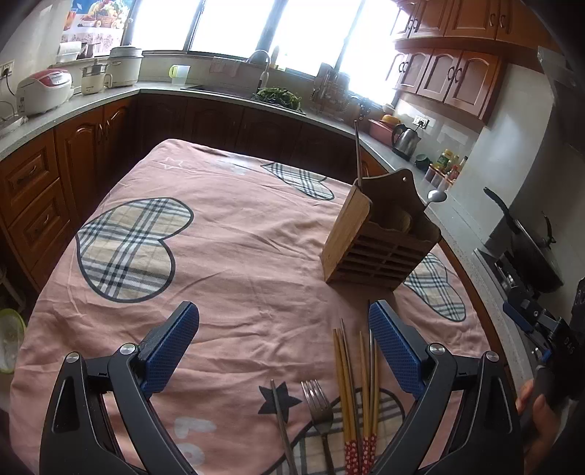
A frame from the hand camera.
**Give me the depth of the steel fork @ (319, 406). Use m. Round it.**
That's 0.19 meters.

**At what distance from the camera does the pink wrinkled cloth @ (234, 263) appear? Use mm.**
I'd say 295 millimeters.

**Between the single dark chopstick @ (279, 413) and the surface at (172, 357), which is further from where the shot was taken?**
I'd go with the single dark chopstick @ (279, 413).

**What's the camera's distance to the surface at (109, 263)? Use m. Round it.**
I'd say 0.22 meters.

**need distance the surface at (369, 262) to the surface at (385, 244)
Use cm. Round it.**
Somewhere around 4 centimeters.

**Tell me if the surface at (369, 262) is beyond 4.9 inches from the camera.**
yes

